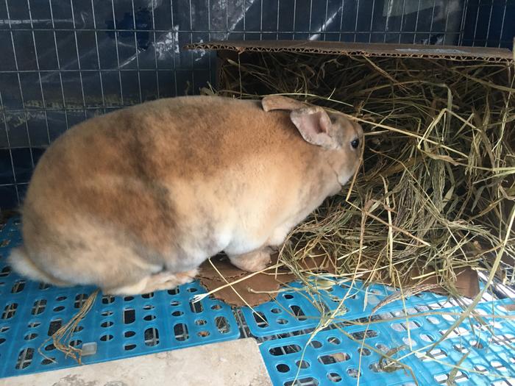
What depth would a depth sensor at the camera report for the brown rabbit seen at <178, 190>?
690 mm
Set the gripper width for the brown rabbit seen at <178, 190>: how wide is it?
178 mm
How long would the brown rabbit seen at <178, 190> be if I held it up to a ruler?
370 mm
